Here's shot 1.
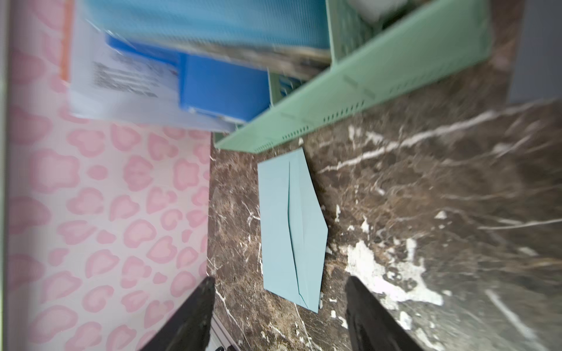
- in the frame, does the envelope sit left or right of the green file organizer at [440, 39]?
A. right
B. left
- B.
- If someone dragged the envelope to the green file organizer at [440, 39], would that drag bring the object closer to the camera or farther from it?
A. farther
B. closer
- B.
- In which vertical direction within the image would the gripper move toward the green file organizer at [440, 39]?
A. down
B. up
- B.
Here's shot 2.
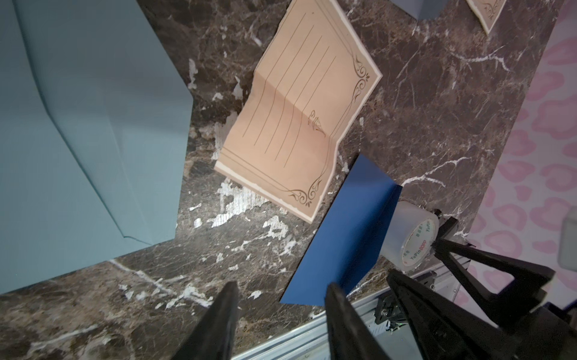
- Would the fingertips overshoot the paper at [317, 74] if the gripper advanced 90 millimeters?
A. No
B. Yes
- A.
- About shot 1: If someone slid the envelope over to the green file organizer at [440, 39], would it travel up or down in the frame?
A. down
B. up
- B.
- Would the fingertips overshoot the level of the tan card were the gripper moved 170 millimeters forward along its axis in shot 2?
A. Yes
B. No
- B.
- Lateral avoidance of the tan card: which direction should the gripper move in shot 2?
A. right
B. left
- B.
